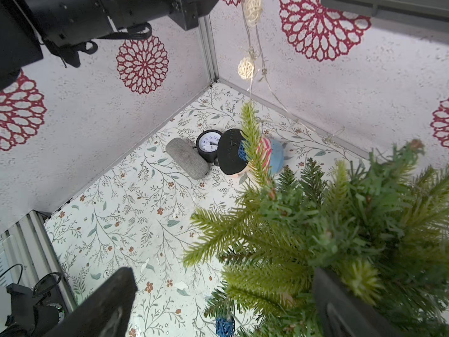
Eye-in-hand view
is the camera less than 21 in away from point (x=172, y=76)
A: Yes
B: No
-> B
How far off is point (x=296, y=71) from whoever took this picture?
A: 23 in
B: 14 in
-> A
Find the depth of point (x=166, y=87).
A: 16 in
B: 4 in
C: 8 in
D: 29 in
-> D
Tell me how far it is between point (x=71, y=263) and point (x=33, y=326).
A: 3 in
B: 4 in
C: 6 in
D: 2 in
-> C
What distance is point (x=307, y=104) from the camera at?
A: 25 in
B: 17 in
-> A
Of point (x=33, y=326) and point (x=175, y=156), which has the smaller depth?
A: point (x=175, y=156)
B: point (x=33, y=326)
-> B
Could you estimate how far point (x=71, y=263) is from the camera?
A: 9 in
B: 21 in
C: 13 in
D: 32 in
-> B
